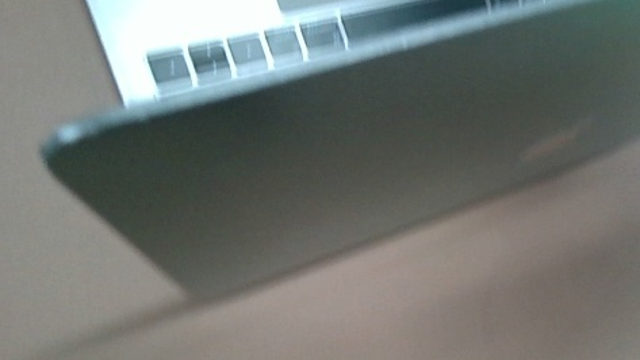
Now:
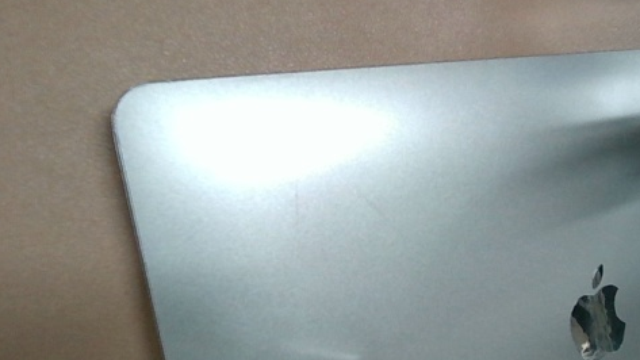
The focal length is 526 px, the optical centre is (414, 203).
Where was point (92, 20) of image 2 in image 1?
out of view
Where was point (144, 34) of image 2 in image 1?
out of view
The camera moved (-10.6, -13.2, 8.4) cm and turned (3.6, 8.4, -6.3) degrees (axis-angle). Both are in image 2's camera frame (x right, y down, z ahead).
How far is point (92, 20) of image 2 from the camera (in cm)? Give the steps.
Same point in image 1: out of view, so can't triangulate
Depth by eye ≈ 12.8 cm
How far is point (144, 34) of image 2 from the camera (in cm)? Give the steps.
Same point in image 1: out of view, so can't triangulate
Depth by eye ≈ 13.4 cm
